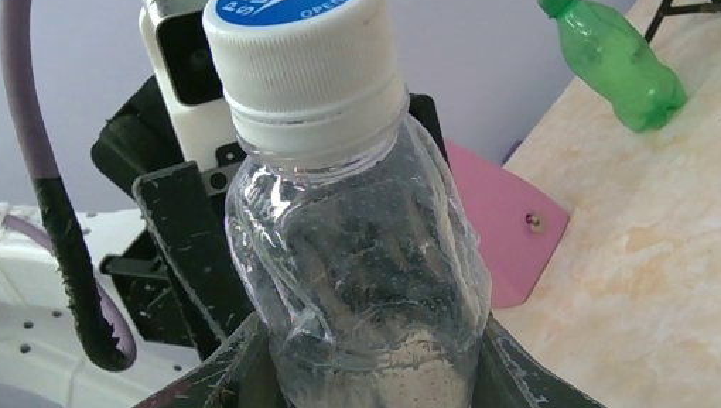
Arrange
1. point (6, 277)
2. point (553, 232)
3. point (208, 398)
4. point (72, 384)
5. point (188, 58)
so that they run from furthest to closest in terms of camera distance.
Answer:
point (553, 232) → point (72, 384) → point (6, 277) → point (188, 58) → point (208, 398)

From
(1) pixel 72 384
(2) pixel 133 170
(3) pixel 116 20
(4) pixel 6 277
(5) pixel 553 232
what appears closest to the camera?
(2) pixel 133 170

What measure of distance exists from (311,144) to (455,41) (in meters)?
0.76

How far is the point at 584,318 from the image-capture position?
1.477ft

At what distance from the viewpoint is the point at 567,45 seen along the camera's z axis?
53.5cm

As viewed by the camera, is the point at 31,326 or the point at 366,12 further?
the point at 31,326

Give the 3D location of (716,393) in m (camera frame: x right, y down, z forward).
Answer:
(0.196, 0.104, 0.318)

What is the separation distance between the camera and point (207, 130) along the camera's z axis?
0.22m

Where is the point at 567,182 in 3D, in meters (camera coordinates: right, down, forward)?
(0.211, -0.021, 0.614)

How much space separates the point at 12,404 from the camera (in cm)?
71.8

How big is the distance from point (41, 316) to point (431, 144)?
16.51 inches

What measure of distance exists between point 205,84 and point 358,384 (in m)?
0.13

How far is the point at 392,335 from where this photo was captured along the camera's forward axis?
11.4 cm

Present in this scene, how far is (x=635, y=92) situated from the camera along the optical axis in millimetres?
532

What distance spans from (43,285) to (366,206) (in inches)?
13.34

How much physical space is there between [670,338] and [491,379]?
0.32 meters

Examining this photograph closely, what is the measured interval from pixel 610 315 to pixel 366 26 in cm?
39.7

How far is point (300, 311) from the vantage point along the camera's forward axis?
114 millimetres

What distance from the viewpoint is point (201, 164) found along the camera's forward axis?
22.5 cm

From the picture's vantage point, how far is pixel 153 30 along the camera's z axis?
194 millimetres

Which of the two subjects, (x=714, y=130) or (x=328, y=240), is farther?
(x=714, y=130)

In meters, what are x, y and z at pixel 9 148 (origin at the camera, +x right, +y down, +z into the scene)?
(-0.390, -0.060, 0.706)

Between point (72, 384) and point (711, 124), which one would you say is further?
point (711, 124)
